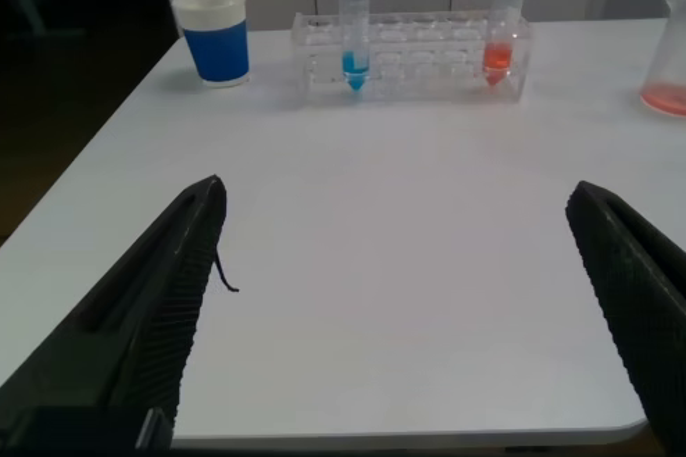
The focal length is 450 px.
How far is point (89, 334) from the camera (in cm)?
6.8
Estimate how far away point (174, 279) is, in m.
0.082
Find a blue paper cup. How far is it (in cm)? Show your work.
Position in the image: (210, 9)
Endpoints: (186, 39), (246, 36)
Apparent size = sqrt((246 - 186)^2 + (39 - 36)^2) = 60 px
Physical size ≈ 6.3 cm
Depth = focal length * physical size / apparent size = 450 * 6.3 / 60 = 47.2 cm
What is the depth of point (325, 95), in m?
0.492
